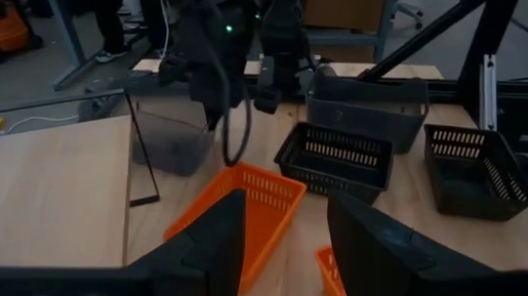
**Question:** In gripper-forward terms, how far away is the dark-grey bin located at 376,111 from the tips in metres?
**Answer:** 0.412 meters

**Question:** In gripper-forward terms, how far away is the orange basket located at 274,193 from the tips in metres?
**Answer:** 0.314 meters

**Question:** Is the dark-grey bin located at 376,111 right of the gripper or left of it?
**Answer:** right

